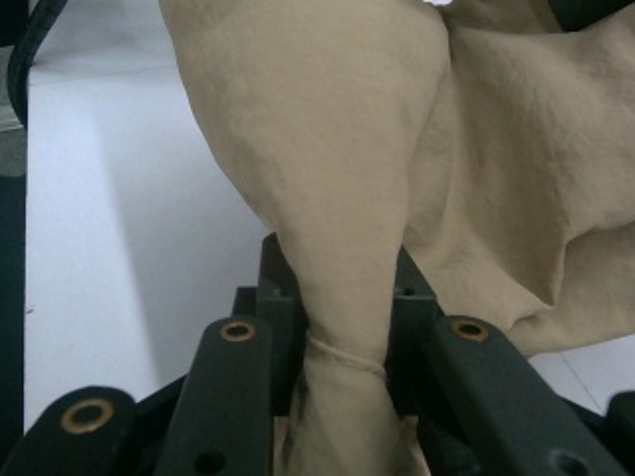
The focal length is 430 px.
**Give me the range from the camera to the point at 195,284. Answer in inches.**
7.1

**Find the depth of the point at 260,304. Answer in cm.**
7.9

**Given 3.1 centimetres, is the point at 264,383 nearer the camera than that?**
No

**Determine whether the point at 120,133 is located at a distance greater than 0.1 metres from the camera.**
Yes

